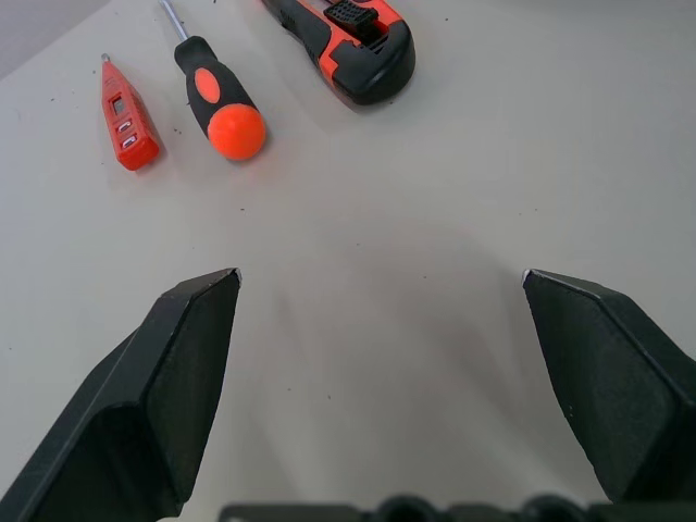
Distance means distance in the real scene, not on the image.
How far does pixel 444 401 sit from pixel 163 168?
144mm

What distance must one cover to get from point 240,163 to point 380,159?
5.6 cm

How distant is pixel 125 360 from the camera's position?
6.3 cm

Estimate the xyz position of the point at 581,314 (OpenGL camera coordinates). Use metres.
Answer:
(0.043, -0.009, -0.078)

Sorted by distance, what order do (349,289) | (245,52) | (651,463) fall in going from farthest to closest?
1. (245,52)
2. (349,289)
3. (651,463)

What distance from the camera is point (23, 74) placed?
0.866 feet

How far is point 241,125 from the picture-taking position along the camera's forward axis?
16.0 centimetres

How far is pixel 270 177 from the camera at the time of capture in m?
0.156

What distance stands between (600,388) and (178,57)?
210mm

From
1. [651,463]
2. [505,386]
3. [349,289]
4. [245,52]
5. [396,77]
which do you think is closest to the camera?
[651,463]

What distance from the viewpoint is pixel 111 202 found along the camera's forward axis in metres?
0.176

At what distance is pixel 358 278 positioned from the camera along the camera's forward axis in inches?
4.85

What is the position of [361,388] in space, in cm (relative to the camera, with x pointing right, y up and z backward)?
(0.3, -3.2, -10.8)

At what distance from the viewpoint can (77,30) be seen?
10.65 inches

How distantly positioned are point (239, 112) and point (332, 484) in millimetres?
129

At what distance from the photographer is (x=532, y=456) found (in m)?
0.090

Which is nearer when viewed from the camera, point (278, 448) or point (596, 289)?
point (596, 289)

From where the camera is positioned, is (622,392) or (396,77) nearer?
(622,392)

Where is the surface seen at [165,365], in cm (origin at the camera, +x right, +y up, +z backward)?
(-2.7, -1.5, -6.4)

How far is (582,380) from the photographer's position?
0.253ft

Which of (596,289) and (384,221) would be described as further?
(384,221)

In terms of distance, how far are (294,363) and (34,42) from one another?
310mm
